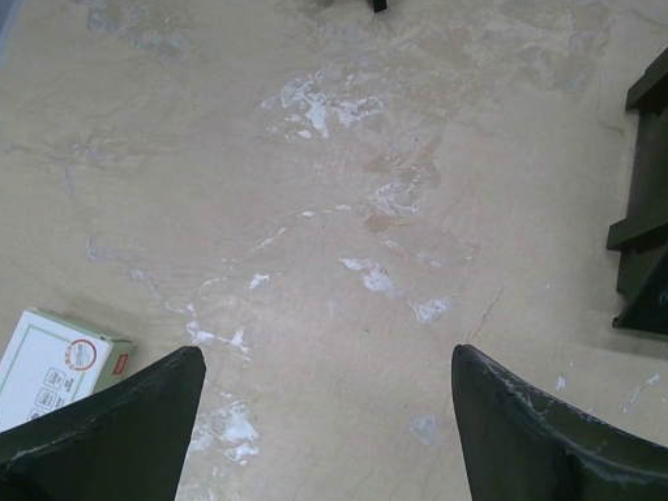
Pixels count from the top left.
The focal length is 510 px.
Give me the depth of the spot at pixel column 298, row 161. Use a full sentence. The scene depth at the spot at pixel column 298, row 161 is 32.8 centimeters.
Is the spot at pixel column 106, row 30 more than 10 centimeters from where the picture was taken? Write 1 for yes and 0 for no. 1
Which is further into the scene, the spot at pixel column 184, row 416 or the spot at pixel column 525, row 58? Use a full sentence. Comparing the spot at pixel column 184, row 416 with the spot at pixel column 525, row 58, the object at greater depth is the spot at pixel column 525, row 58.
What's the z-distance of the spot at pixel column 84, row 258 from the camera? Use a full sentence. As far as I can tell, the spot at pixel column 84, row 258 is 32.8 centimeters from the camera.
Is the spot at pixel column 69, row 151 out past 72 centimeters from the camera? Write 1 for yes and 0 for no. 0
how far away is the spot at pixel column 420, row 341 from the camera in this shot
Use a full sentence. From the viewpoint of this photo, the spot at pixel column 420, row 341 is 30.1 centimeters away.
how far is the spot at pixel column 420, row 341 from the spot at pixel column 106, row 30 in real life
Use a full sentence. The 3D distance between the spot at pixel column 106, row 30 and the spot at pixel column 420, row 341 comes to 29.7 centimeters.
